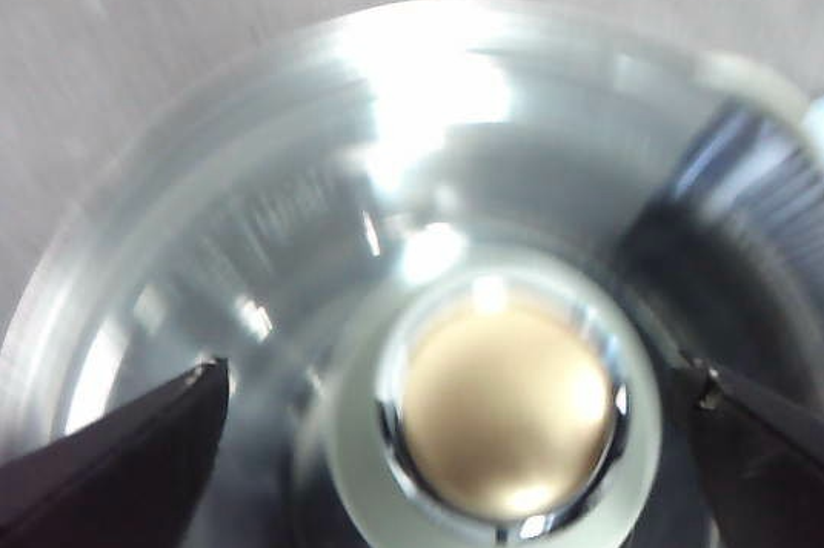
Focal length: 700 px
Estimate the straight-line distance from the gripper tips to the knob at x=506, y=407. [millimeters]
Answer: The Euclidean distance from the gripper fingertips to the knob at x=506, y=407 is 12 mm.
